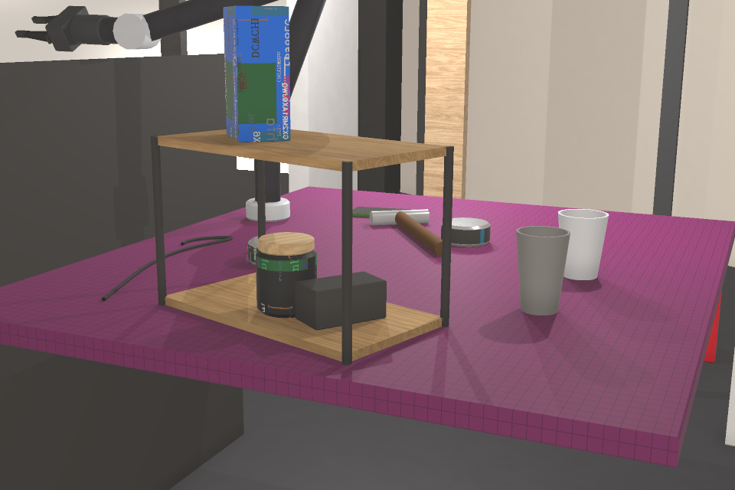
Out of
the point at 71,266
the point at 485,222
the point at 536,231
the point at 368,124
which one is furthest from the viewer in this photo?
the point at 368,124

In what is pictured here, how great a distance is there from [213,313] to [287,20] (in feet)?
1.228

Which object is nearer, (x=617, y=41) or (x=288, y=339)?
(x=288, y=339)

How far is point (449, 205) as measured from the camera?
1120 millimetres

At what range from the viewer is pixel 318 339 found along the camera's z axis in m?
1.072

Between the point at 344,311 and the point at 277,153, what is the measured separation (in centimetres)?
19.5

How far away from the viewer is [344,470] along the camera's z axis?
2214mm

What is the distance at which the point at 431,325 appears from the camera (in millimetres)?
1139

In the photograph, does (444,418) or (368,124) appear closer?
(444,418)

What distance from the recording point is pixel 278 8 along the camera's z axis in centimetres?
111.1

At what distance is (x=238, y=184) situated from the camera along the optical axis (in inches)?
244.03

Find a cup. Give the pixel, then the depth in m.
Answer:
(541,267), 1.183 m

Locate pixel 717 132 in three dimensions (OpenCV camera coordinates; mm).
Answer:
(1551, -500, 4110)

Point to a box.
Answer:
[257, 73]

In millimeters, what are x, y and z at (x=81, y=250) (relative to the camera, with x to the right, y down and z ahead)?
(-544, 11, 1767)

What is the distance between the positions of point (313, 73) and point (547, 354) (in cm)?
218.9

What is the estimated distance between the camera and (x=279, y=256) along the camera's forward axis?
1131 mm

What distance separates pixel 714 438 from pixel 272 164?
1.415 m

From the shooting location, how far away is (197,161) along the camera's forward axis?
82.47 inches
